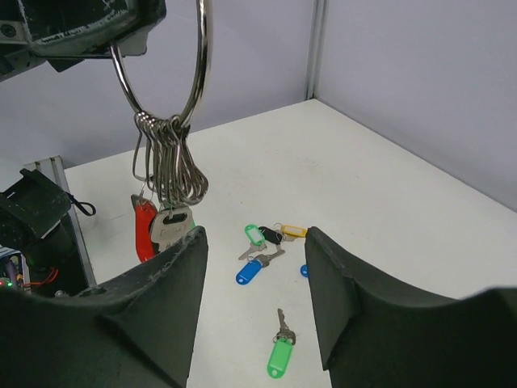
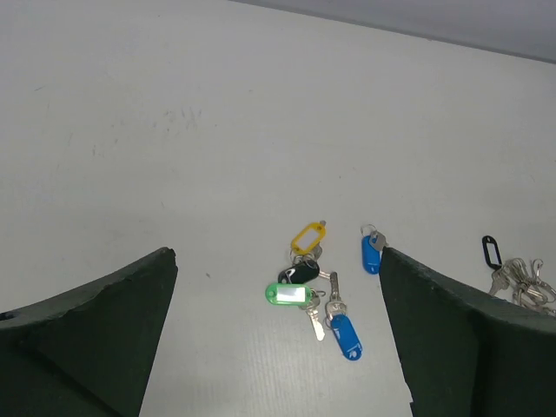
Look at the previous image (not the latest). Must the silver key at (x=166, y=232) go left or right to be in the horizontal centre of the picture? right
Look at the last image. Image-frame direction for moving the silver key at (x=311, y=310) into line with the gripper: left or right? left
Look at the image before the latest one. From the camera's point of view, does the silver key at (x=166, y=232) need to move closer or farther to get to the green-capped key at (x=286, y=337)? farther
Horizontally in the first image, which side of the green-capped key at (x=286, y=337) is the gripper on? left
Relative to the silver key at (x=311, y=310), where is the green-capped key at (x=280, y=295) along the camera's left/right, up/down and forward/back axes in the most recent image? left 1.3 inches, up 0.7 inches and back 0.2 inches
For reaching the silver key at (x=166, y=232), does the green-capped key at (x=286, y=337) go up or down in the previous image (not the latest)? up
